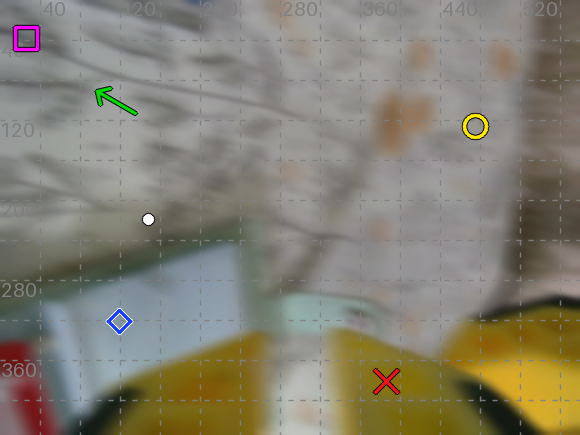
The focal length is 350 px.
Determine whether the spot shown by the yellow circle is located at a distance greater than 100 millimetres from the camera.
yes
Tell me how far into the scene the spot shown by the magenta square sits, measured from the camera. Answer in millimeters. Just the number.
87
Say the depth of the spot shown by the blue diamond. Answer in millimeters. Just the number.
107
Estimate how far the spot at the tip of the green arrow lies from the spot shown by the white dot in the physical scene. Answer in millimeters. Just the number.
41
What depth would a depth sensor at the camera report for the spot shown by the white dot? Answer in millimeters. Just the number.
117
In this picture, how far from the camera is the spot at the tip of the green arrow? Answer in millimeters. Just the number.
100
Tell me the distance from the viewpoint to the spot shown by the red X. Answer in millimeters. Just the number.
72
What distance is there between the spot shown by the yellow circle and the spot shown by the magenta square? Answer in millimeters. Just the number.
341
